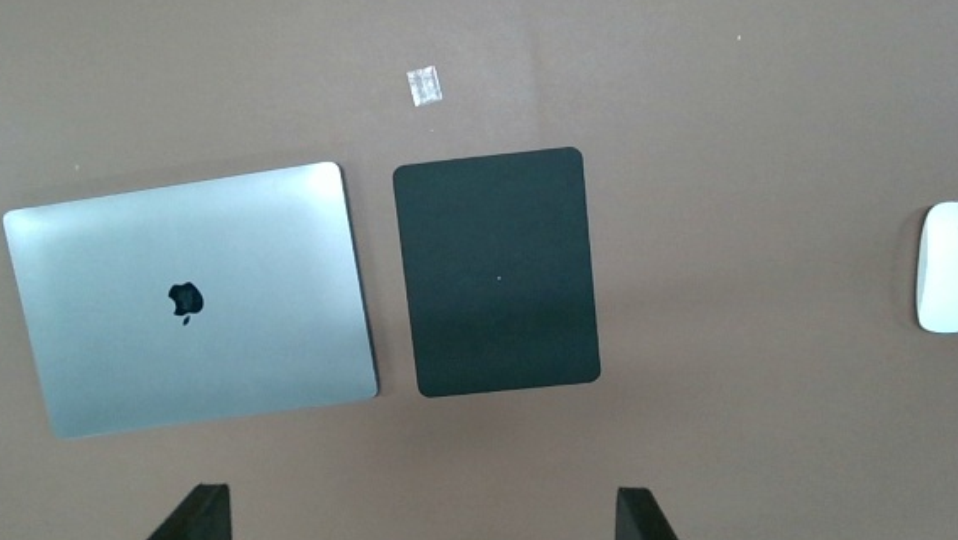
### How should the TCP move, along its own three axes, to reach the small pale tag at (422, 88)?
left by 2.7 cm, up by 16.9 cm and forward by 40.7 cm

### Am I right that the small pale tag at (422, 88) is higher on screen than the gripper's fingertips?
yes

